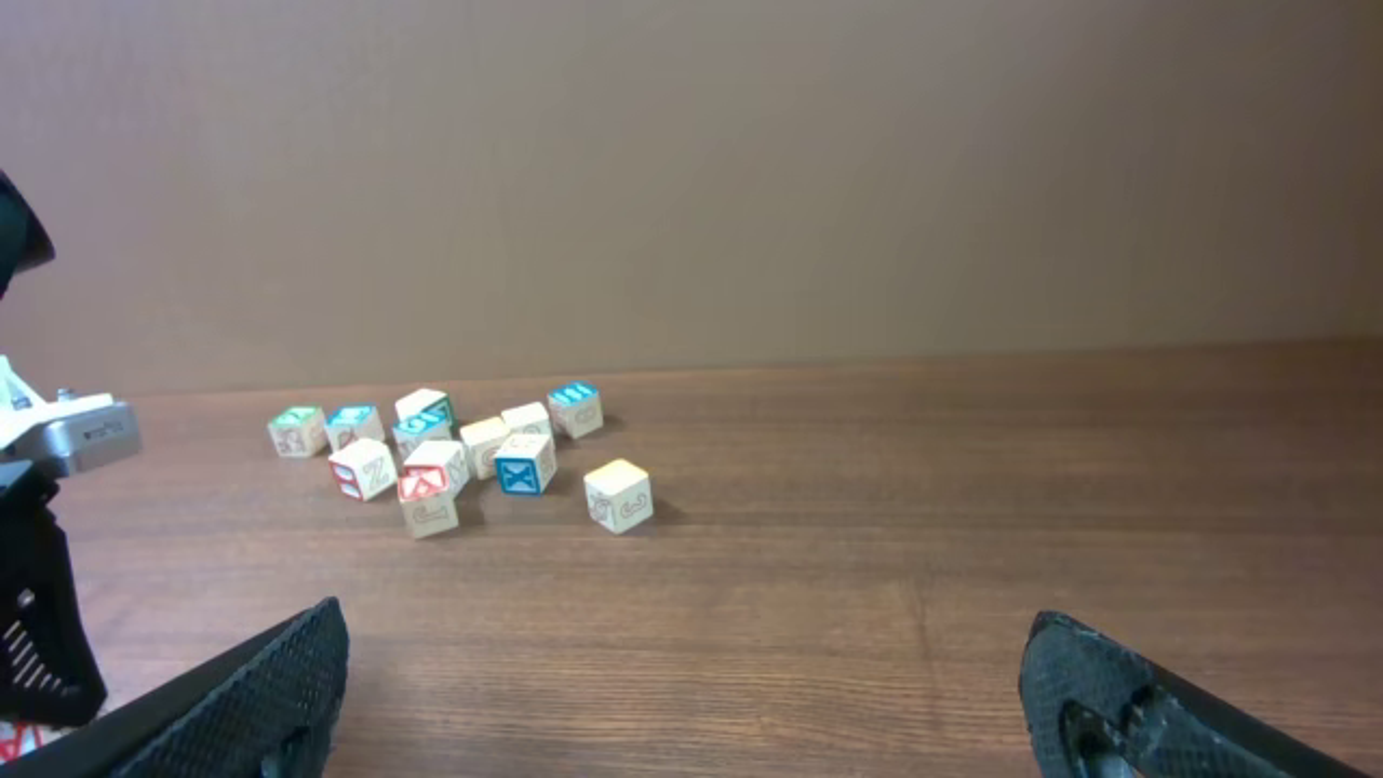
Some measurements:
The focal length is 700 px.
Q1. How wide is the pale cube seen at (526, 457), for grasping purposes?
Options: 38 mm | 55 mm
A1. 38 mm

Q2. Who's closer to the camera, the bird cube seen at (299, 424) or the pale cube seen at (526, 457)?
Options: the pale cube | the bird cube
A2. the pale cube

